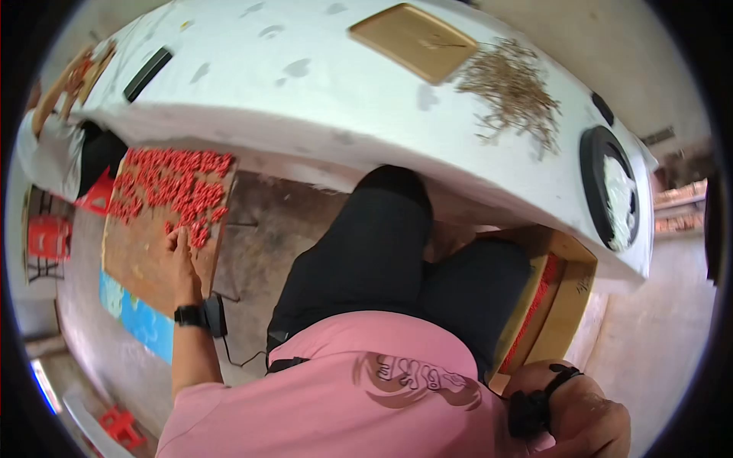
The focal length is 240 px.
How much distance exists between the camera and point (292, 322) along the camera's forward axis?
33.7cm

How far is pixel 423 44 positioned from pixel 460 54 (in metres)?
0.073

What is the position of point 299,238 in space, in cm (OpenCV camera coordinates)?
(-26.6, 4.5, 94.1)

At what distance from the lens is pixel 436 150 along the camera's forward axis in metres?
0.286

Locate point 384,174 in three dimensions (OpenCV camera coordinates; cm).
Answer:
(4.1, -10.7, 46.3)

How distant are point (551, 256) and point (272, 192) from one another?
1096mm

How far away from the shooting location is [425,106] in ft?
0.961

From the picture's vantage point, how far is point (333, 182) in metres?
0.679

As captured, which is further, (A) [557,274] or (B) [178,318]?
(A) [557,274]

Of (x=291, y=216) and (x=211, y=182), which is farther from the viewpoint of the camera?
(x=291, y=216)

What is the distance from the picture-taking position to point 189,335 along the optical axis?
26.0 cm

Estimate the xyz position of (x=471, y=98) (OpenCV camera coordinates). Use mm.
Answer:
(171, -205, 304)

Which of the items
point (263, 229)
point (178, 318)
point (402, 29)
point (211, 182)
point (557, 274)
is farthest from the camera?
point (263, 229)

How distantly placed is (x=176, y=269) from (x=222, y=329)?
0.127 meters

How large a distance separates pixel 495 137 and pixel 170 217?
72.3cm

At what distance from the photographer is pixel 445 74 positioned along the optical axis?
0.304 meters

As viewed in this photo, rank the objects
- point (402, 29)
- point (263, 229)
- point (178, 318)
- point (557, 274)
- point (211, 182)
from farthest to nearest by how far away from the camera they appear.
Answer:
point (263, 229), point (557, 274), point (211, 182), point (402, 29), point (178, 318)

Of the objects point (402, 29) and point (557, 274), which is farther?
point (557, 274)

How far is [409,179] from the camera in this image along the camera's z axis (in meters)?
0.465

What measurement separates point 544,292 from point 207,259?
3.275 feet

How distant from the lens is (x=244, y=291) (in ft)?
3.052

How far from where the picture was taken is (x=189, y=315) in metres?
0.279

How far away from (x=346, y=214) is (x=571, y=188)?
43.7 cm
